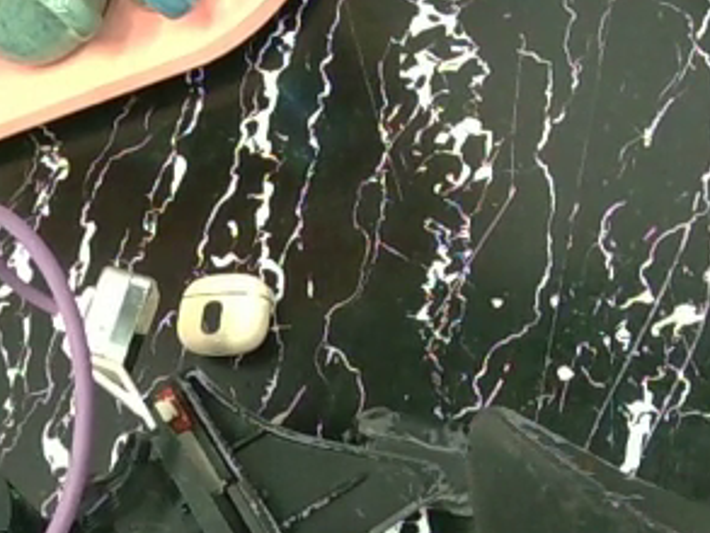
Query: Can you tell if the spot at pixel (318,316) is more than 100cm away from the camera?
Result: nope
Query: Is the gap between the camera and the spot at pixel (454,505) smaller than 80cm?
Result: yep
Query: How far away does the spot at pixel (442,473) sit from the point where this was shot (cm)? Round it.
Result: 42cm, roughly.
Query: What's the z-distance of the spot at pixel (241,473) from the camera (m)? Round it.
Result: The depth is 0.38m.
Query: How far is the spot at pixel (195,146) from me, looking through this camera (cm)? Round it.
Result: Its depth is about 60cm.
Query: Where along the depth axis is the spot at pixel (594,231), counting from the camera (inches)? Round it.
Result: Roughly 19in.
